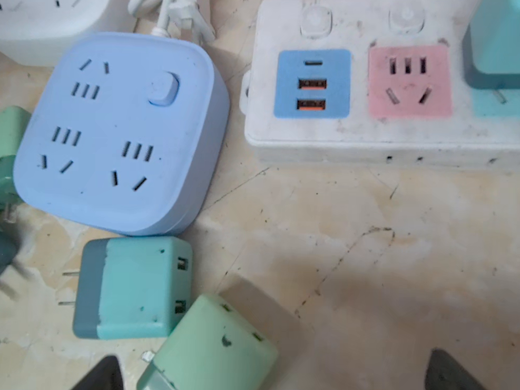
Query: Which direction, right or left in the image, do you nudge the free pink outlet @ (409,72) to move it nearer the blue socket block @ (314,72)?
Result: left
Query: In this frame rotated by 180 degrees, is the long white power strip to the right or left of the blue socket block @ (314,72)?
Result: left
Query: Which direction of camera yaw, right or left, would bring the long white power strip closer to the middle of the image?
Result: right
